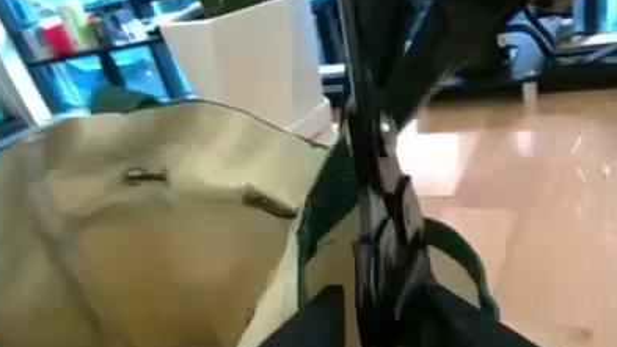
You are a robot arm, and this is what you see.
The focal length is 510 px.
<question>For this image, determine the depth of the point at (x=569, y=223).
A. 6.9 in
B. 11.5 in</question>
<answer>B</answer>
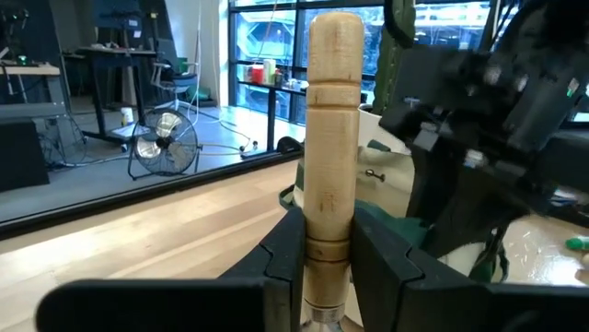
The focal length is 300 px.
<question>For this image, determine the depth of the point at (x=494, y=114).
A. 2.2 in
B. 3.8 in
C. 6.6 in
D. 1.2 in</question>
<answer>C</answer>
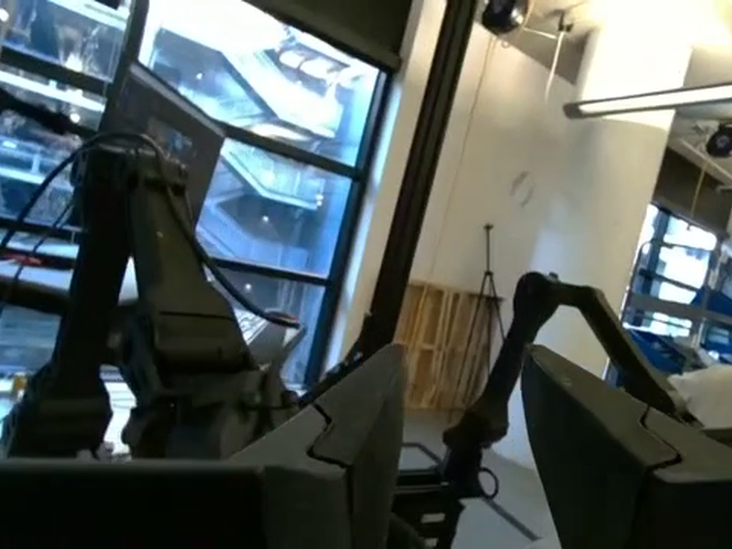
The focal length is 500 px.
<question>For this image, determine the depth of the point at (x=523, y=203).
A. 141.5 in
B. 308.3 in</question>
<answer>A</answer>
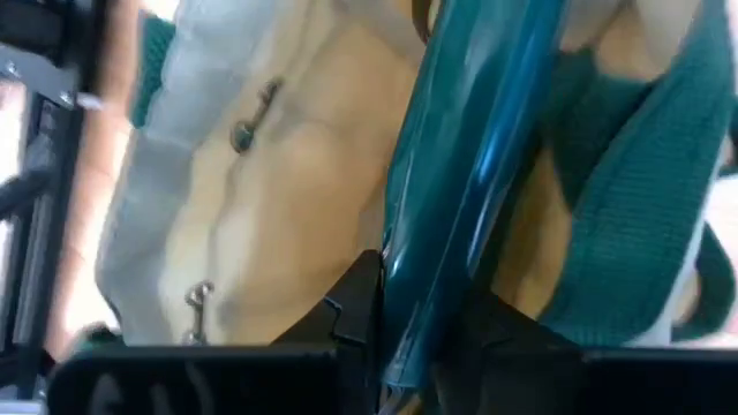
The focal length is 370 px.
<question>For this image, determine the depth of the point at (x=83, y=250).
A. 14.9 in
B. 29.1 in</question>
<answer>A</answer>
